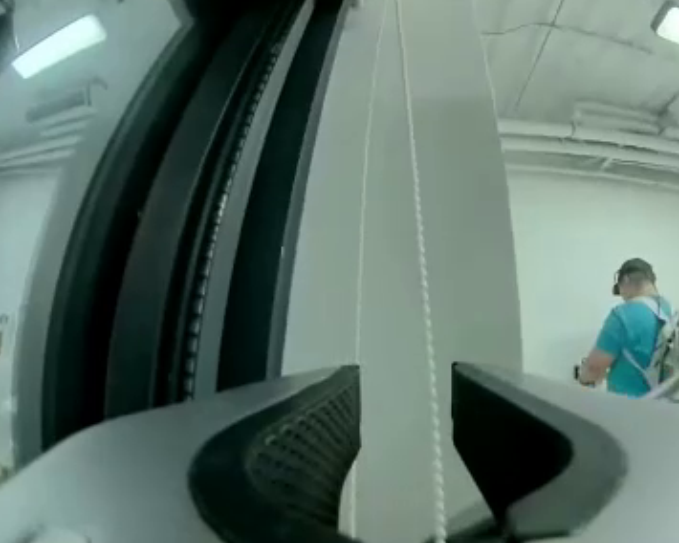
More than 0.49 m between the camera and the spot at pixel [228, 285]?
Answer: nope
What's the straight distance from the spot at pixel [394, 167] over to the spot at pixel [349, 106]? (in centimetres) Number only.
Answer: 11.5
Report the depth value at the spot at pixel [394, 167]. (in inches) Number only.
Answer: 12.1
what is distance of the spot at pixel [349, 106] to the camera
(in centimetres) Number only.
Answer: 34.0
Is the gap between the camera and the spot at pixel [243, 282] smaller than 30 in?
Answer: yep
